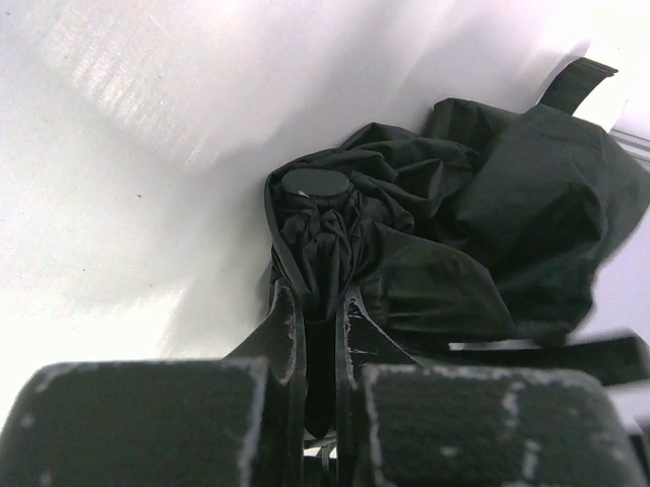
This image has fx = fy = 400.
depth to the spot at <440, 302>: 6.0 in
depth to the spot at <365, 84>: 5.6 in
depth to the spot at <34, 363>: 4.2 in
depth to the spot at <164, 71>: 3.5 in
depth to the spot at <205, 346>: 6.2 in
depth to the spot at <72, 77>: 3.1 in
